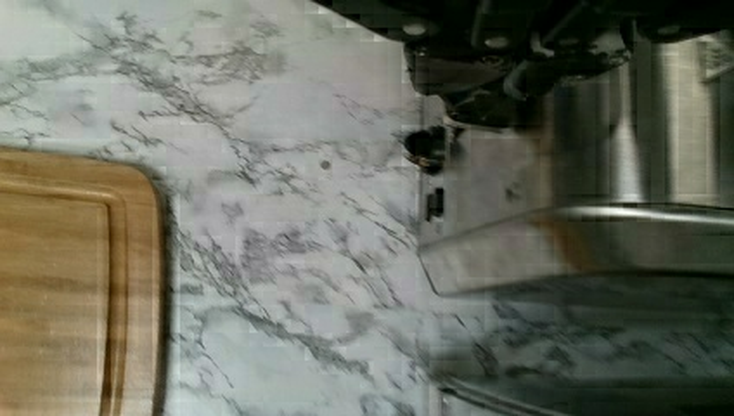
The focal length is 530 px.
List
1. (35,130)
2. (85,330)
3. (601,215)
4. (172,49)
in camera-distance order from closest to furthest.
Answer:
1. (601,215)
2. (85,330)
3. (35,130)
4. (172,49)

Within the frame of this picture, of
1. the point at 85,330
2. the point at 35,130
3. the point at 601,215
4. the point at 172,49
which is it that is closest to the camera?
the point at 601,215

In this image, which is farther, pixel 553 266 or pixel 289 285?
pixel 289 285

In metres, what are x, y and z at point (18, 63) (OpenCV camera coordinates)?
(-0.211, -0.082, 0.316)

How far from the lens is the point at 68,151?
312 millimetres

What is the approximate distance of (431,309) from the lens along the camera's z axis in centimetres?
33.8

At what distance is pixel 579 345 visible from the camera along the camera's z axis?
1.161 ft

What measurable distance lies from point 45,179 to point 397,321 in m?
0.214

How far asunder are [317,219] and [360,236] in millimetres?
29

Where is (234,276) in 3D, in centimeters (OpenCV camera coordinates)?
(-8.3, 4.4, 31.7)

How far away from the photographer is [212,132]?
1.087 feet

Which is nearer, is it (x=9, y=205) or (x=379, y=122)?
(x=9, y=205)

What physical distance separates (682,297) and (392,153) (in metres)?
0.228

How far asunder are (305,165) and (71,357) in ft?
0.542

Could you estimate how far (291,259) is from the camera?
0.327m

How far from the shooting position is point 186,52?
13.27 inches

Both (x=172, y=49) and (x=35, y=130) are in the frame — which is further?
(x=172, y=49)

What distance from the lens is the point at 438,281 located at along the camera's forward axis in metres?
0.300

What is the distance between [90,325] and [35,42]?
0.174 metres

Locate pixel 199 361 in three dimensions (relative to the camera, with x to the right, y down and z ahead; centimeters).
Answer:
(-9.9, 9.0, 30.3)

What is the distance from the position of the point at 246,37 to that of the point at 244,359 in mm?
201

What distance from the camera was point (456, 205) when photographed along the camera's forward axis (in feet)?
0.868

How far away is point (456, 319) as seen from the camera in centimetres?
34.0
